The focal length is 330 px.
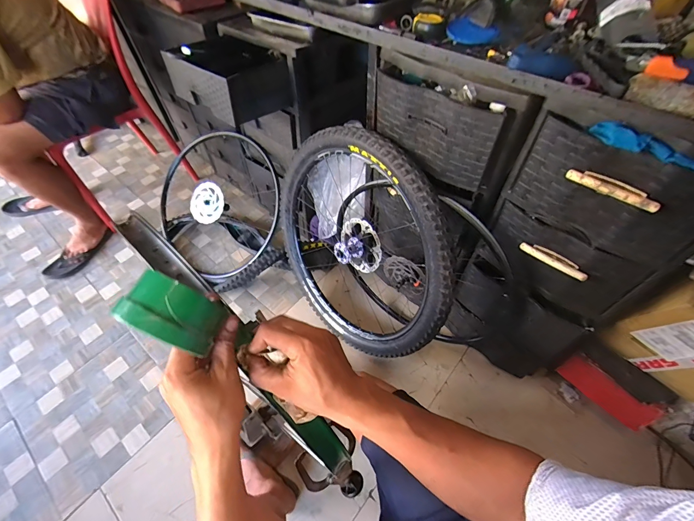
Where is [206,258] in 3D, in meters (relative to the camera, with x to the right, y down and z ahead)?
(-0.609, -0.011, 1.431)

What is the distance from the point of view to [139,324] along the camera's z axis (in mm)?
272

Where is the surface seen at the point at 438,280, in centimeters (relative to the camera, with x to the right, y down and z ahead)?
(21.2, 4.6, 76.4)

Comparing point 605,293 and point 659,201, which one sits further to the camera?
point 605,293

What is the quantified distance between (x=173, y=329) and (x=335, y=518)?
0.93 meters

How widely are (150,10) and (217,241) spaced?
85.9 cm

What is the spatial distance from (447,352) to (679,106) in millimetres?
864

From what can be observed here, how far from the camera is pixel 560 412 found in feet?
3.36

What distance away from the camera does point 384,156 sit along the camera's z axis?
2.508ft

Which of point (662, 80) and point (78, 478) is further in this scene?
point (78, 478)

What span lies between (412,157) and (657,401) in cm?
89.9

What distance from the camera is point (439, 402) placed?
1.04 meters

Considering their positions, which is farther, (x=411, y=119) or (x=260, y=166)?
(x=260, y=166)

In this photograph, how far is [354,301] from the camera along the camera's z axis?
1239 mm

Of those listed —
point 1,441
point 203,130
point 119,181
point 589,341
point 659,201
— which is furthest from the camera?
point 119,181

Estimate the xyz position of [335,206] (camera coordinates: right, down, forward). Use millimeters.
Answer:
(-40, -183, 1118)

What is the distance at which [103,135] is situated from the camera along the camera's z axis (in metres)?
2.02

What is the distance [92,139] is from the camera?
1.98 m

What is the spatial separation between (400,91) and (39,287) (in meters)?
1.61

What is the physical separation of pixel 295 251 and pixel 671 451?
1285 mm

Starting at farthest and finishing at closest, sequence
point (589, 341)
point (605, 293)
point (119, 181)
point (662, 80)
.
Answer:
1. point (119, 181)
2. point (589, 341)
3. point (605, 293)
4. point (662, 80)

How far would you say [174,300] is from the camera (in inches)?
11.18

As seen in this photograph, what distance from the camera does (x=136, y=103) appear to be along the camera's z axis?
135.7 cm
